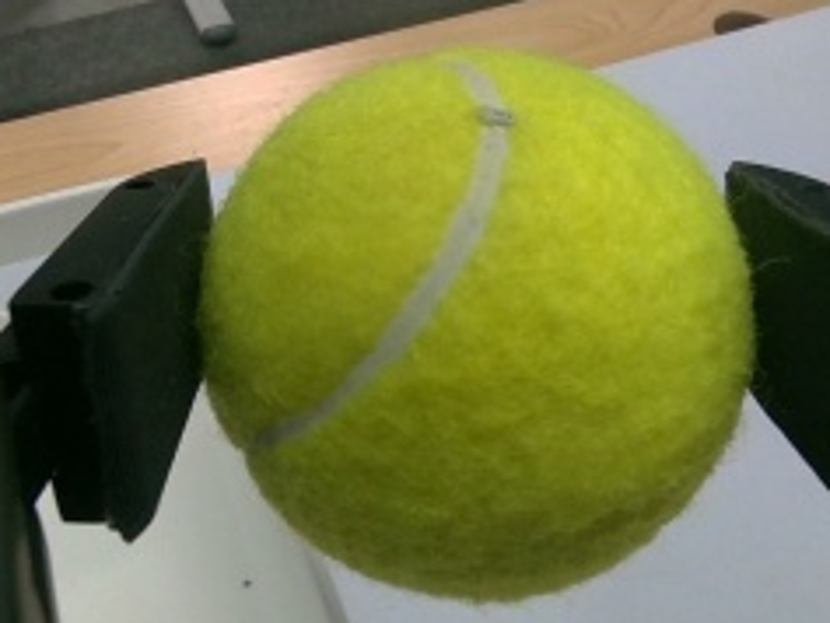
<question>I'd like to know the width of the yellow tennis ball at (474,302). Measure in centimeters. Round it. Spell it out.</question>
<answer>six centimetres</answer>
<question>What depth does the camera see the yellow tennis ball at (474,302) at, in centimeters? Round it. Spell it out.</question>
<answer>six centimetres</answer>
